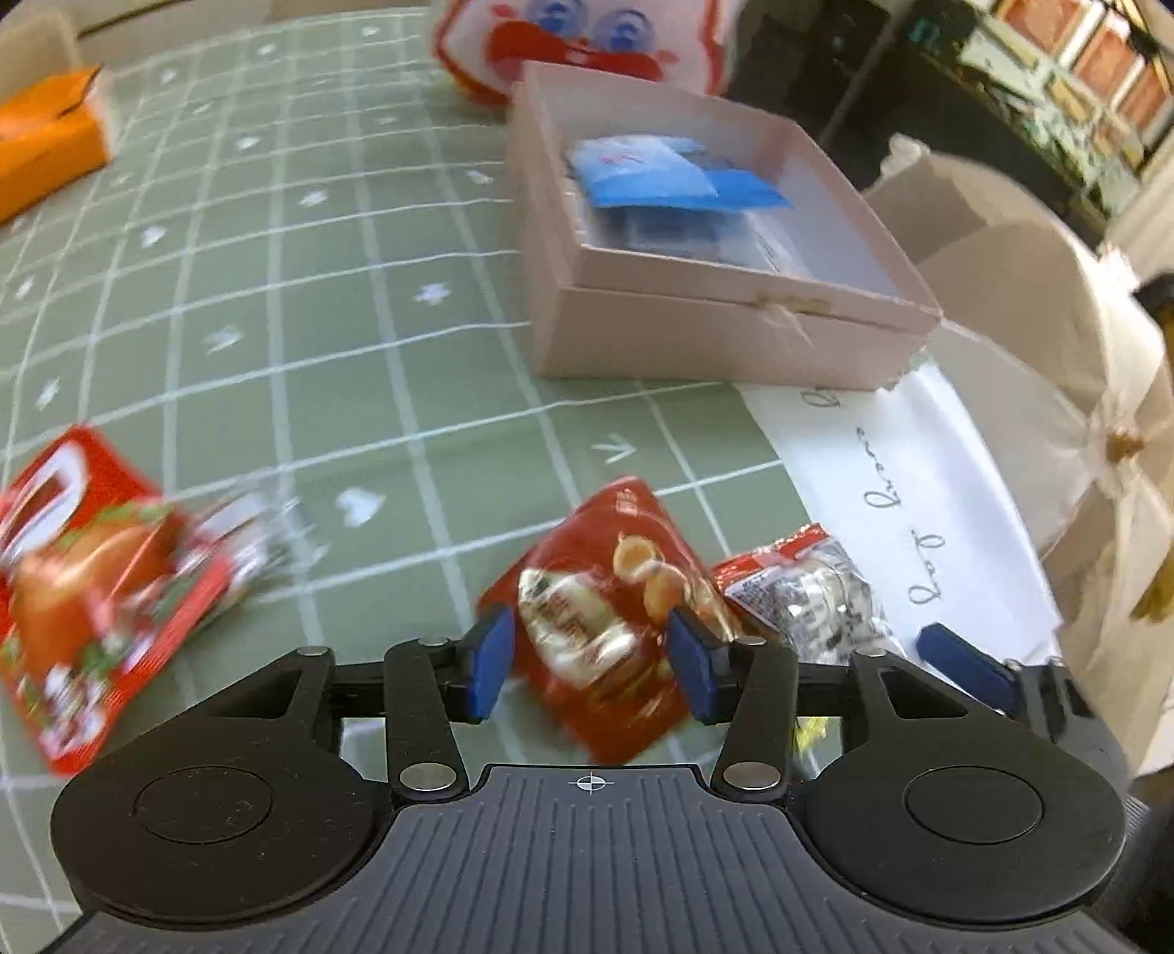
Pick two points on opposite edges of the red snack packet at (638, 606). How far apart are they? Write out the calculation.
Physical span ≈ 6.0 cm
Opposite edges: (534, 689), (698, 559)
Span in pixels = √((698 − 534)² + (689 − 559)²) = 209 px
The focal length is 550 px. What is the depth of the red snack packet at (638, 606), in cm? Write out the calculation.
Distance from the camera = focal length × physical span ÷ span in pixels = 550 × 6.0 ÷ 209 = 15.8 cm
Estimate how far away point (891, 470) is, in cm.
25.9
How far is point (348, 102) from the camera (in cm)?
31.0
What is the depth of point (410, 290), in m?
0.235
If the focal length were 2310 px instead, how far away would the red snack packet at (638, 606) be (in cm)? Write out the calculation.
Distance from the camera = focal length × physical span ÷ span in pixels = 2310 × 6.0 ÷ 209 = 66.3 cm
